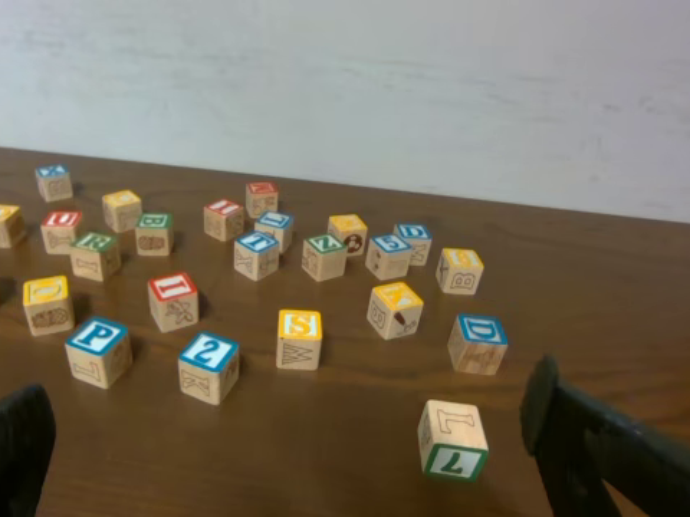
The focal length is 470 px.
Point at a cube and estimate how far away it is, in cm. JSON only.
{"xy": [450, 430], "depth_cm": 25.9}
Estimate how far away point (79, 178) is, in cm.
57.9
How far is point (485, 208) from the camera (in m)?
0.578
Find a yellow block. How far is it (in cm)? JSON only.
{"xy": [45, 289], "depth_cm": 34.0}
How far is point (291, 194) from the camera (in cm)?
57.6
